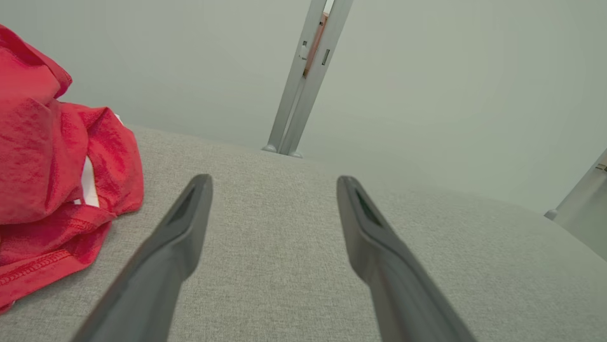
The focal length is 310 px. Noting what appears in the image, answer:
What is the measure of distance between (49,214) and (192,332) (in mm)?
120

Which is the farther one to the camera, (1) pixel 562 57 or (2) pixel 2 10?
(1) pixel 562 57

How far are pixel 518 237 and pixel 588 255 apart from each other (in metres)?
0.159

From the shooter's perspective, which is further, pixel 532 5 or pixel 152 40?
pixel 532 5

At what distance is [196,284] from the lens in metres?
0.229

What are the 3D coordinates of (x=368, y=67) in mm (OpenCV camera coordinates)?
(150, -241, 740)

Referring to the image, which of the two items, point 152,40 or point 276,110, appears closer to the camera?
point 152,40

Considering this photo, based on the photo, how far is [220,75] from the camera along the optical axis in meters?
0.682

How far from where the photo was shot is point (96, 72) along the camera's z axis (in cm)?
61.8

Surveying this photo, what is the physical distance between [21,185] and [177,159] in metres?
0.205

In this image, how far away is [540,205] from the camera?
111.0 centimetres

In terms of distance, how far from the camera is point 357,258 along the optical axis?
8.7 centimetres

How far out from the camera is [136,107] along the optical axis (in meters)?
0.677

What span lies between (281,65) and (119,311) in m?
0.696

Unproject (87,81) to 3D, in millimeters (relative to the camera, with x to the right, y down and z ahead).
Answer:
(-476, -198, 624)

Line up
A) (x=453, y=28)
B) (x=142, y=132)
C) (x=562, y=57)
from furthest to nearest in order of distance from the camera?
(x=562, y=57)
(x=453, y=28)
(x=142, y=132)

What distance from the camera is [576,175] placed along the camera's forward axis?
107.0 centimetres

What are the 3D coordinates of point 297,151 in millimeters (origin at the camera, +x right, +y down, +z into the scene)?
(-18, -52, 819)

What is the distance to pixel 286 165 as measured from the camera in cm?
45.5

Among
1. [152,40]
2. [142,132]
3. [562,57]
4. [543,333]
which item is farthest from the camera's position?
[562,57]

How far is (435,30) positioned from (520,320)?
0.616m

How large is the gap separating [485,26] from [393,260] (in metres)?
0.854

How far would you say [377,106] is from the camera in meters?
0.798
